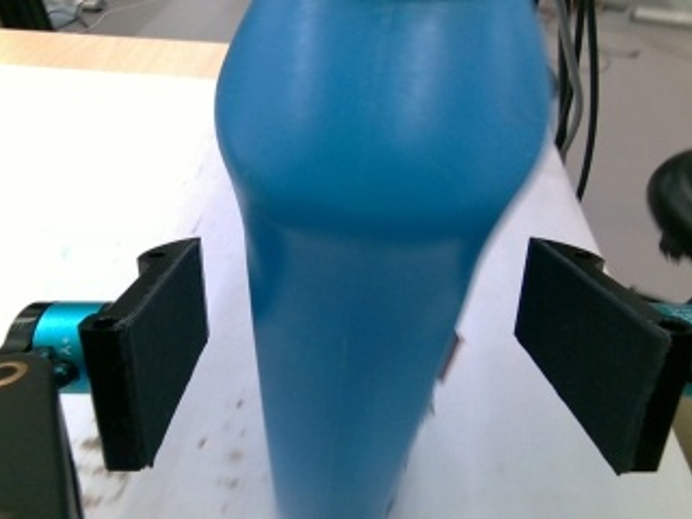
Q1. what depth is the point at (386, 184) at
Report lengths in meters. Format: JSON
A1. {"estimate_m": 0.065}

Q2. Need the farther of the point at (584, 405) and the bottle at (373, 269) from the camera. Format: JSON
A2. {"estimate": "point at (584, 405)"}

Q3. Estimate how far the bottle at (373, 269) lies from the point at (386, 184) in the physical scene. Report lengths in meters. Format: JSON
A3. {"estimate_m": 0.013}

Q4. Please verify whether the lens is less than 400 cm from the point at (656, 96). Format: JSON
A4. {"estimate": true}

